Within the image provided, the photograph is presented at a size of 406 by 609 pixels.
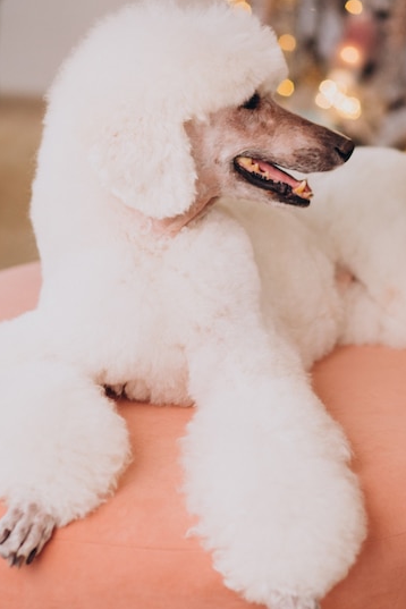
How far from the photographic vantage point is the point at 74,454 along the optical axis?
0.94 m

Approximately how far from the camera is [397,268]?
1428 millimetres

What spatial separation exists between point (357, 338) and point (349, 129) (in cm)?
139

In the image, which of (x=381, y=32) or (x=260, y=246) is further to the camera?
(x=381, y=32)

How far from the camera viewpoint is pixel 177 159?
1004 millimetres

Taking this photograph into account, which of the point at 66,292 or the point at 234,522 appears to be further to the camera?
the point at 66,292

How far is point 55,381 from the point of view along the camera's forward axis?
1.02 m

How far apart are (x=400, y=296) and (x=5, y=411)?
73 centimetres

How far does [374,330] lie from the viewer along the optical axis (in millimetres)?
1422

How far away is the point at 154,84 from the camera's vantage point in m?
0.99

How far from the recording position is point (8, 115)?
15.3 ft

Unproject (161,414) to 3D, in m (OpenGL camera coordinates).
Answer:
(-0.06, -0.15, -1.14)

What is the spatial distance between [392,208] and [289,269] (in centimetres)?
27

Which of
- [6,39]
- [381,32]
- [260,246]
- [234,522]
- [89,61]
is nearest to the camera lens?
[234,522]

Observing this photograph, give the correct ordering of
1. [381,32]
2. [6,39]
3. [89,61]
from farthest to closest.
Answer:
[6,39] → [381,32] → [89,61]

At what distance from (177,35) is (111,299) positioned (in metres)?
0.33

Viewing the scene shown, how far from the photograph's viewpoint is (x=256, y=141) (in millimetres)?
1068

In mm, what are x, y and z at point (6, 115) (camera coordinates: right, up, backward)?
(-1099, 1058, -4668)

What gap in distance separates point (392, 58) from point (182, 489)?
6.07 ft

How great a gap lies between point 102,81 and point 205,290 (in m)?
0.29

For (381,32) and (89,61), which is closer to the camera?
(89,61)

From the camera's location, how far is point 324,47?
260 cm

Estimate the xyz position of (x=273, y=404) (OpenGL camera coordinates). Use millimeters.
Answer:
(86, -122, -1015)
